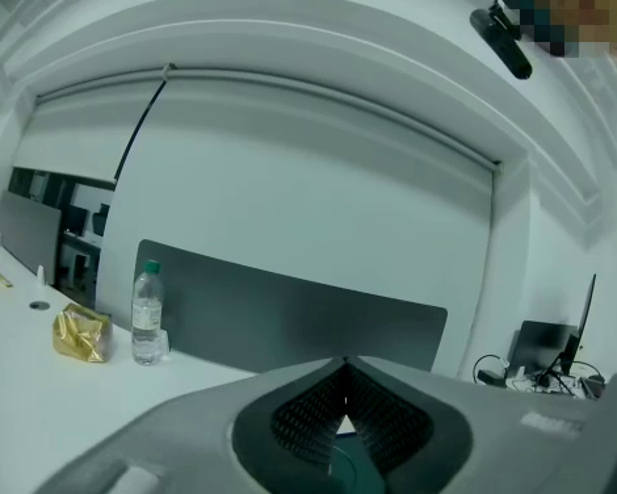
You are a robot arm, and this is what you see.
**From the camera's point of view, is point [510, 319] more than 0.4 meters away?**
Yes

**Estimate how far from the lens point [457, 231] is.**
0.737 meters

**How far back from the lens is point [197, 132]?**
0.755 meters

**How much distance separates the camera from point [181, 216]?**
0.733 meters

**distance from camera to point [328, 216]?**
0.736 meters

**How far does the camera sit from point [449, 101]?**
0.589 meters

